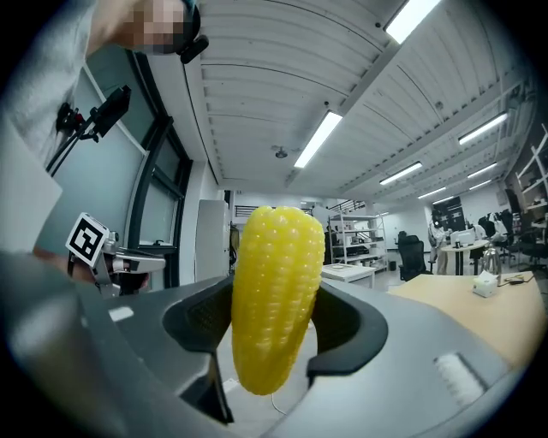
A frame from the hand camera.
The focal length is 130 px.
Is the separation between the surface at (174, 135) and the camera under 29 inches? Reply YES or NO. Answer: NO
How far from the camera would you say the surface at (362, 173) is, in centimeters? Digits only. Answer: 301.6
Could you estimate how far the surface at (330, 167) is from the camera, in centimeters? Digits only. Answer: 286.9
